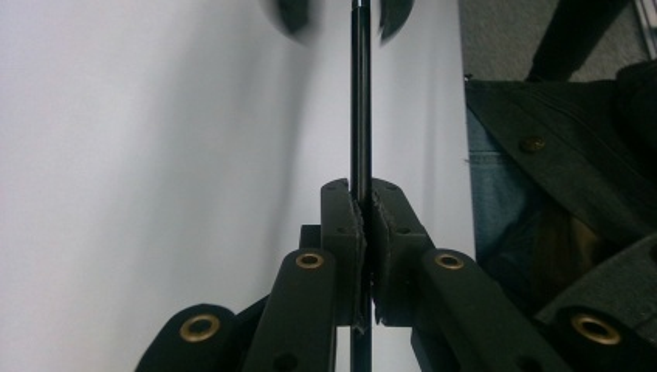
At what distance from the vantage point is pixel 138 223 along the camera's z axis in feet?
0.608

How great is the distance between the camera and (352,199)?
0.103 meters

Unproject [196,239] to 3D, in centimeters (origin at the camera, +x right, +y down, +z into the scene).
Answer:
(-7.2, 2.9, 18.2)

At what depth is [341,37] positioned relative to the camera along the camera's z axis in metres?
0.230

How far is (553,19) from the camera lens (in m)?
0.391

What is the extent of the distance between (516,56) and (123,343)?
1.138 meters

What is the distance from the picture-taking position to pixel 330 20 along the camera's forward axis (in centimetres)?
23.5

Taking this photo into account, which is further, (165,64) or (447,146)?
(165,64)

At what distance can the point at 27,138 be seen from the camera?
20.5cm

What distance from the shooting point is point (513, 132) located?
286 mm

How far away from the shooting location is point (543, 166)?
0.263 meters

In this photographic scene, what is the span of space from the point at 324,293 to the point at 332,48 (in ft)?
0.653

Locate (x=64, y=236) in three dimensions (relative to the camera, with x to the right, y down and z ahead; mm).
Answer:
(-145, 28, 183)

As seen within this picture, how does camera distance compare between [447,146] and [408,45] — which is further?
[408,45]

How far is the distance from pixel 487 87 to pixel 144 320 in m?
0.333

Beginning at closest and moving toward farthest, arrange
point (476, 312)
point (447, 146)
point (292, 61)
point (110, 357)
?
point (476, 312) < point (110, 357) < point (447, 146) < point (292, 61)

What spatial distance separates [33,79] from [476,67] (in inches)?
39.65

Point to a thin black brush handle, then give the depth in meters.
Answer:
[360, 93], 0.101 meters
